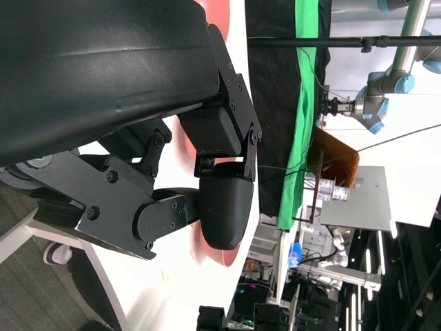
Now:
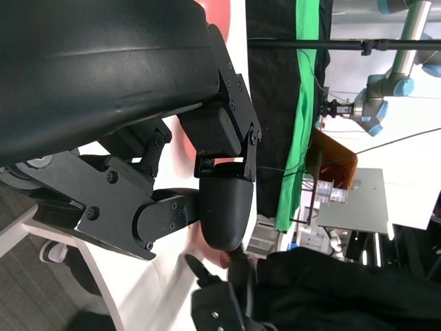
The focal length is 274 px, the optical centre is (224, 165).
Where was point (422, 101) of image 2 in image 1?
[423, 97]
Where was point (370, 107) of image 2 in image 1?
[371, 105]
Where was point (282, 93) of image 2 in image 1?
[283, 92]
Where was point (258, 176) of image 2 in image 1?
[259, 175]
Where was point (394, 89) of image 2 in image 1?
[395, 86]
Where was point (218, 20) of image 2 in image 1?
[218, 20]
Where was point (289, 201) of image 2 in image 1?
[291, 199]
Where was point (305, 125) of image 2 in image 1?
[306, 124]
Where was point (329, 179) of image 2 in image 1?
[330, 177]
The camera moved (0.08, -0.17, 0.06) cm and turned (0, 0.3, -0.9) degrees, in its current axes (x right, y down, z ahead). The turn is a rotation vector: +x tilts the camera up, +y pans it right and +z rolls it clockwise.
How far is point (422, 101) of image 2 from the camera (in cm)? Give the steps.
Same point in image 1: (423, 97)
Lens distortion: small
Corrected for the turn = (423, 97) rotated by (0, -0.3, 0.9) degrees = (422, 100)
Shift in y = 100 - 101 = -1 px, too small to triangulate
Depth by eye ≈ 181.1 cm
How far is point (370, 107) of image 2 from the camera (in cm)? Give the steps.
Same point in image 1: (371, 105)
Lens distortion: small
Corrected for the turn = (371, 105) rotated by (0, -0.3, 0.9) degrees = (370, 107)
Shift in x = 370 - 370 = 0 px, too small to triangulate
Depth by eye ≈ 122.3 cm
